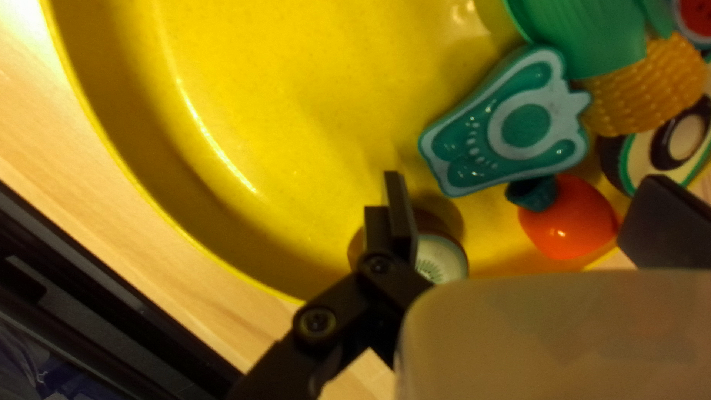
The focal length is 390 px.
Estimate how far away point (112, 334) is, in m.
0.17
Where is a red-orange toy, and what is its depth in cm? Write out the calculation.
Pixel: (567, 226)
Edges: (547, 177), (585, 254)
Size in the image = √((585 - 547)² + (254 - 177)²) = 86 px
Physical size ≈ 3.5 cm
Distance = focal length · physical size / size in the image = 390 · 3.5 / 86 = 15.9 cm
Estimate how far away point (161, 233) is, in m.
0.16
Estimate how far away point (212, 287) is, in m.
0.18
